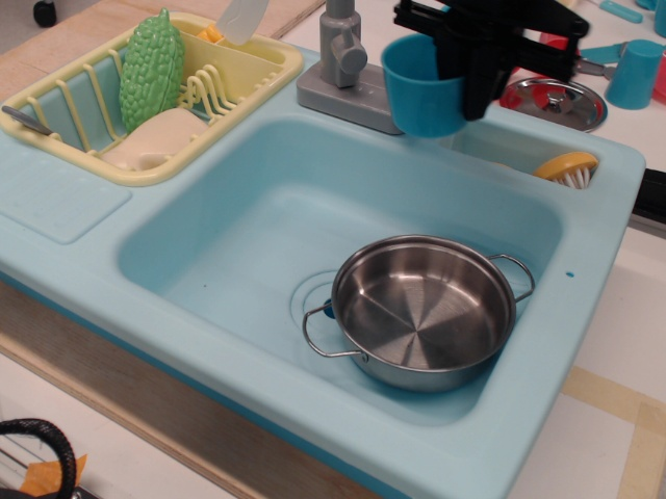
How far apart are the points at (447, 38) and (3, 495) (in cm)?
29.0
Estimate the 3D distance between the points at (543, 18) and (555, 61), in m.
0.022
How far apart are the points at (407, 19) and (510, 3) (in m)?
0.061
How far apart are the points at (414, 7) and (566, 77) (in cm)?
8.9
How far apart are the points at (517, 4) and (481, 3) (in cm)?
1.9
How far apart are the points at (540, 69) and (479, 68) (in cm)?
3.0
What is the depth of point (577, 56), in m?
0.303
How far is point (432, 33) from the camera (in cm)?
33.6
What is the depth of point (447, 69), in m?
0.334
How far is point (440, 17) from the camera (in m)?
0.331
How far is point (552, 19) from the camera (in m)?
0.293
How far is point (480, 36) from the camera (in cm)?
31.9
